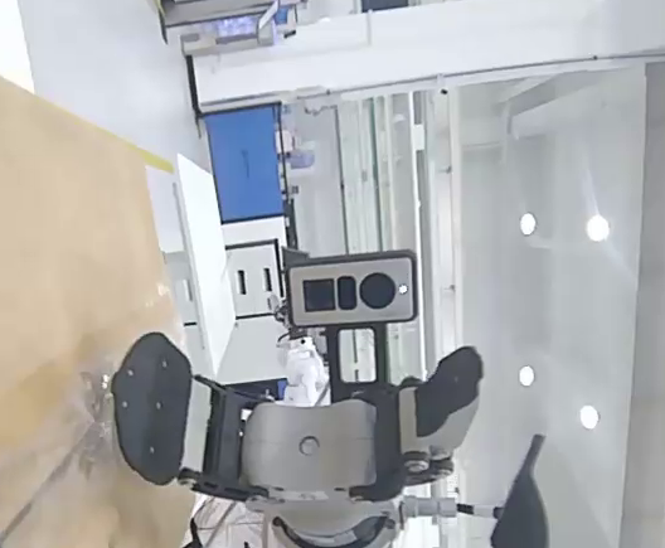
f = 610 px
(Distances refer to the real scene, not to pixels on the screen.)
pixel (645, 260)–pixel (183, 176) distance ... 4.55 meters
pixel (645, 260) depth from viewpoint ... 5.23 meters
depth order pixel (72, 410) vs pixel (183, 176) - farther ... pixel (183, 176)
